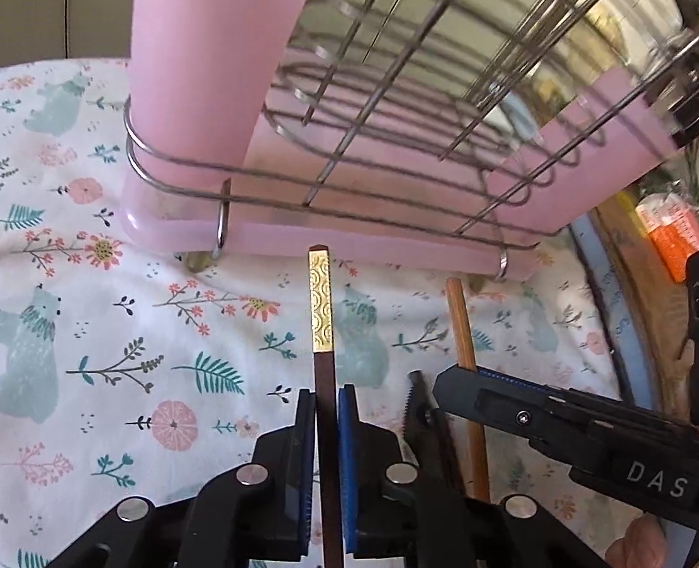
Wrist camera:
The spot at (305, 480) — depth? 8.0 cm
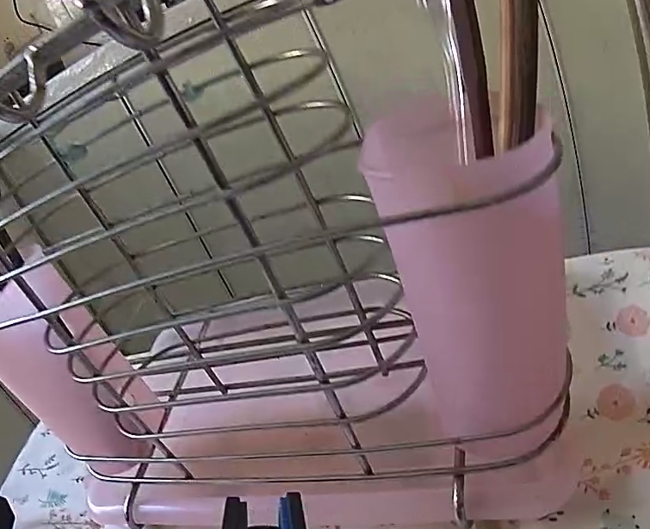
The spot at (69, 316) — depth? 23.6 cm
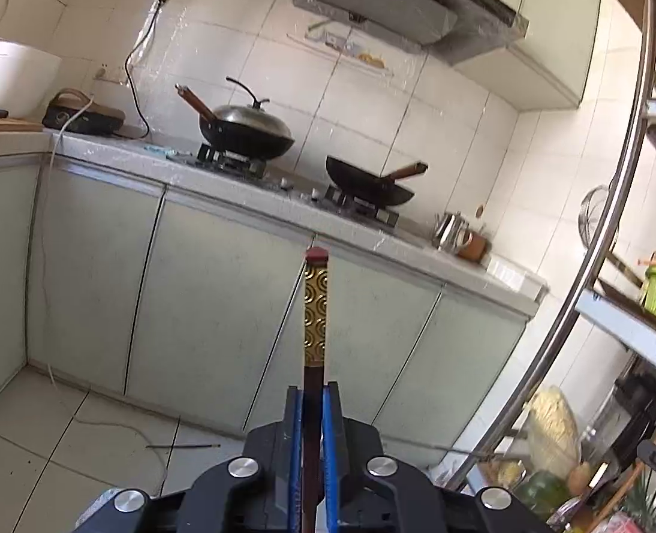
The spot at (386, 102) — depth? 138.4 cm
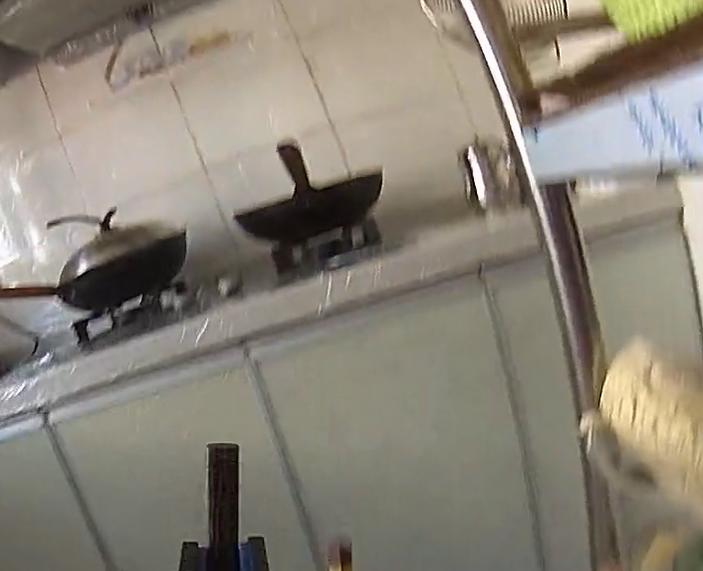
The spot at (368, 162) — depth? 148.7 cm
